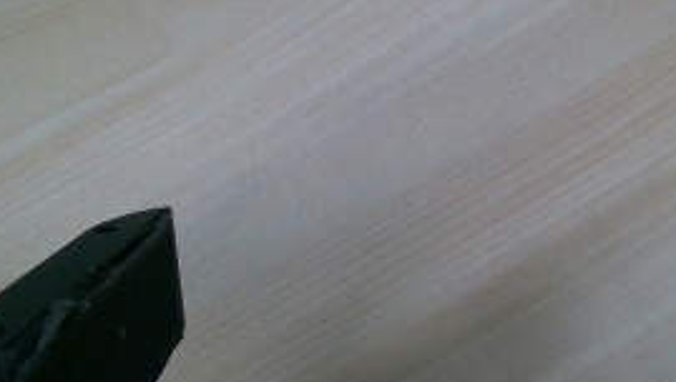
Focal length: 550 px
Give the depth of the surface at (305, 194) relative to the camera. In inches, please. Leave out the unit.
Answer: 5.6
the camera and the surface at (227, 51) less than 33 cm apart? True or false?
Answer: true
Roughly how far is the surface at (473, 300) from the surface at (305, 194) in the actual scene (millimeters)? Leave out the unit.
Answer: 50
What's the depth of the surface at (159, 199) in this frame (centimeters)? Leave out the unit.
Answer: 14.8
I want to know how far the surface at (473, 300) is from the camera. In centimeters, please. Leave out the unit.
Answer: 13.1
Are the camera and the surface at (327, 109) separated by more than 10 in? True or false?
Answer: false
